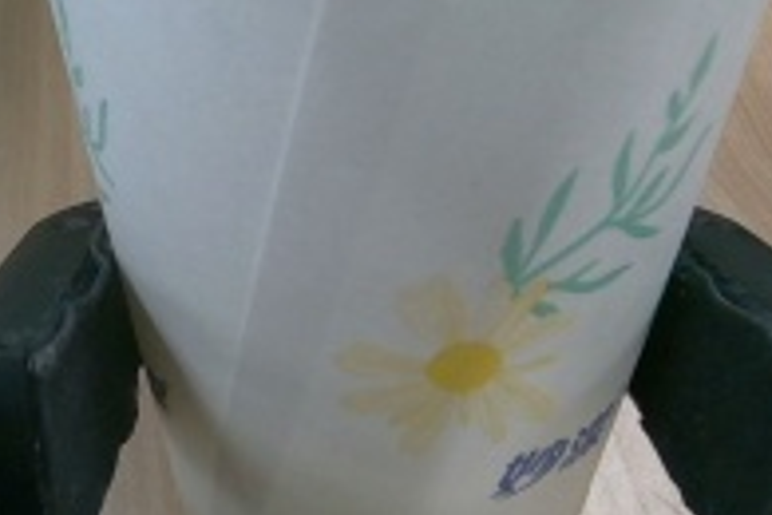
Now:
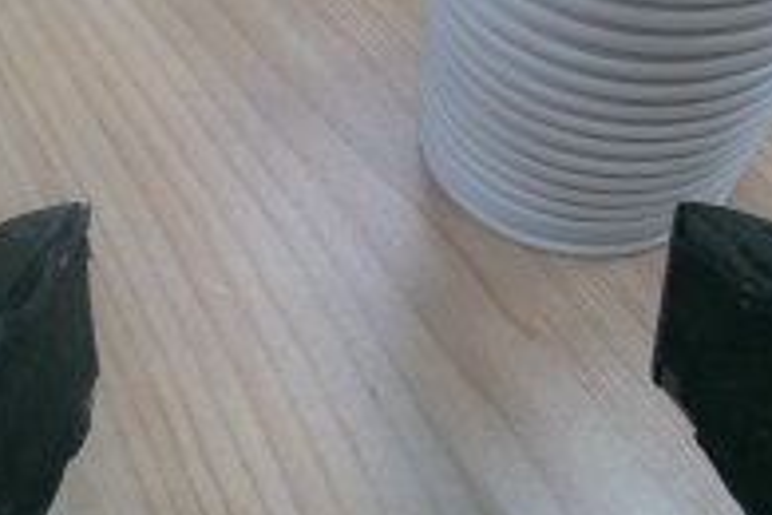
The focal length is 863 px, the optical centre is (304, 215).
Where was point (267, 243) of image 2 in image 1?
hidden
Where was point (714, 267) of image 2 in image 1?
on the gripper
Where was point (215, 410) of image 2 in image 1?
out of view
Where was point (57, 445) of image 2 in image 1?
on the gripper
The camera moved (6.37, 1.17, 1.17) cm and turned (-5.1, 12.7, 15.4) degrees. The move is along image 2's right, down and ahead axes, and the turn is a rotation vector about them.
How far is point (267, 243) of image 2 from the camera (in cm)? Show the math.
In image 1: hidden, so can't triangulate
Depth ≈ 19.0 cm
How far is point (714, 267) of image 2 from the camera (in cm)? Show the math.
In image 1: it moves with the camera, so can't triangulate
Depth ≈ 8.9 cm
